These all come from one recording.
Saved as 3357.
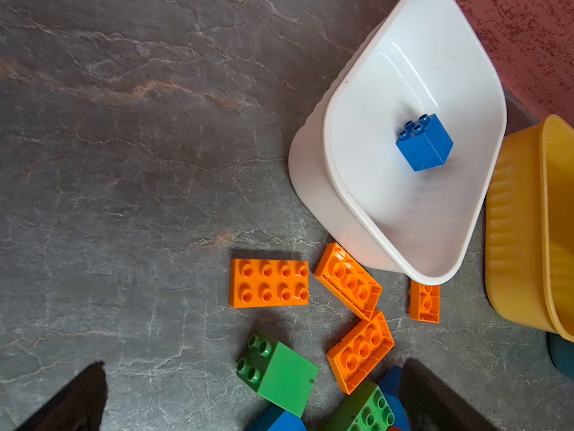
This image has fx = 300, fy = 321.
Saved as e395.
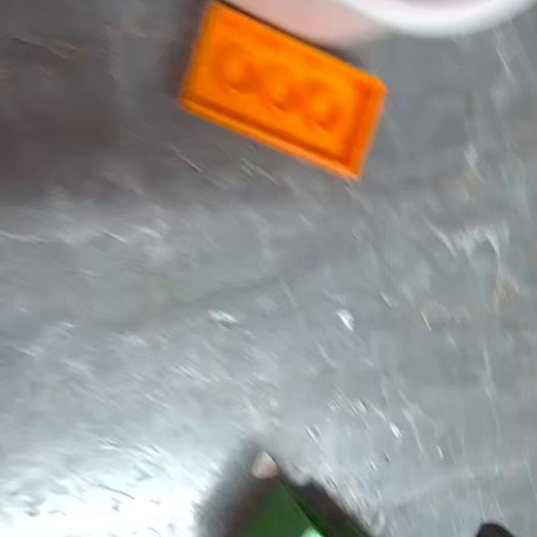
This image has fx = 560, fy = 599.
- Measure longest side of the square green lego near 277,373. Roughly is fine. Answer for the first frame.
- 5 cm
